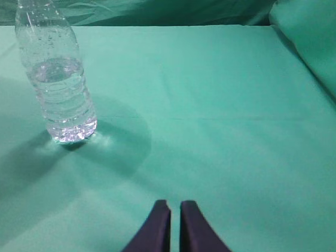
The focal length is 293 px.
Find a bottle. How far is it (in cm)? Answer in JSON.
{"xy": [58, 78], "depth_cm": 28.4}
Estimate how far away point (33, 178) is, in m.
0.31
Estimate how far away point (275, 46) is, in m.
0.54
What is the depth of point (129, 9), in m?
0.66
